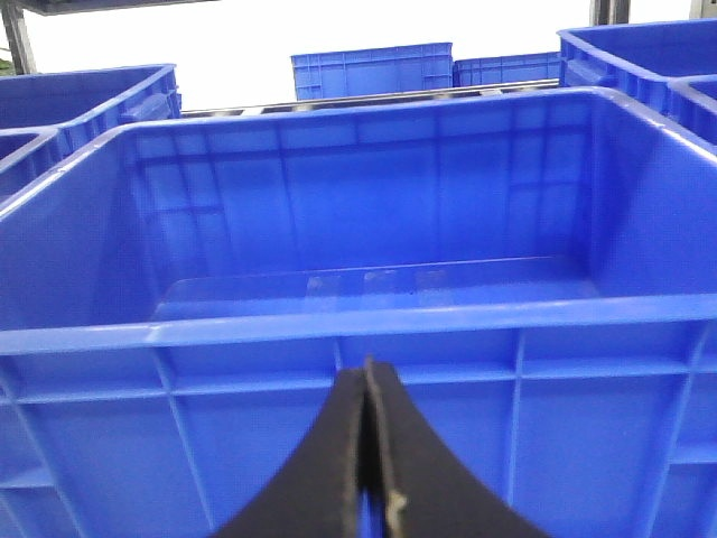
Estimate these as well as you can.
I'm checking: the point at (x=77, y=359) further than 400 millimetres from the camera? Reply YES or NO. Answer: NO
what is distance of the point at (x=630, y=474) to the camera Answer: 230 millimetres
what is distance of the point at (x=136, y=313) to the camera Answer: 470 millimetres
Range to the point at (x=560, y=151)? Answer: 476 millimetres
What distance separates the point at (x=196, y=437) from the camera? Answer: 221 millimetres
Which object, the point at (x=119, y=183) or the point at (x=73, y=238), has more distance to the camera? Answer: the point at (x=119, y=183)
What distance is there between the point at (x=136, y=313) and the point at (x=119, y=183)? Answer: 110 millimetres
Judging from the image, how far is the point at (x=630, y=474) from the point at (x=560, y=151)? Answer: 311 millimetres
